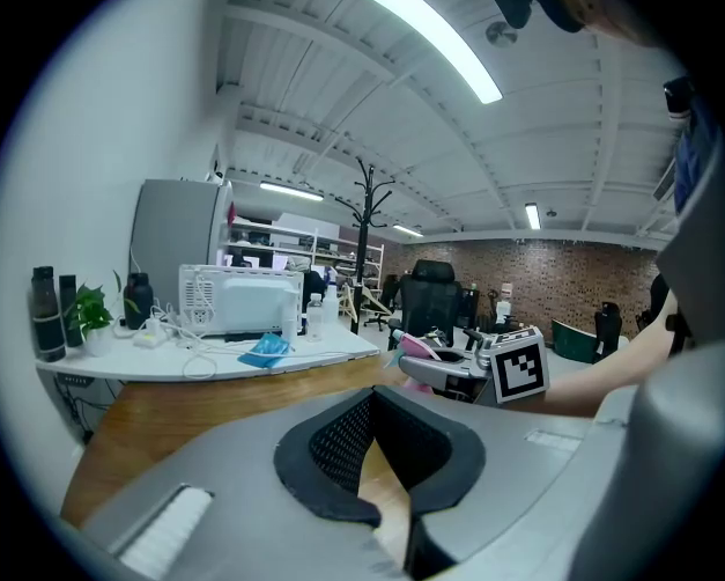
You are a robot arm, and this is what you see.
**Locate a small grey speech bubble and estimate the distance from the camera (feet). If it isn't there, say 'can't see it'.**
can't see it

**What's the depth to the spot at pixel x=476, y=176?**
7.1 feet

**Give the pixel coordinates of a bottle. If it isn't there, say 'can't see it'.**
x=415, y=343

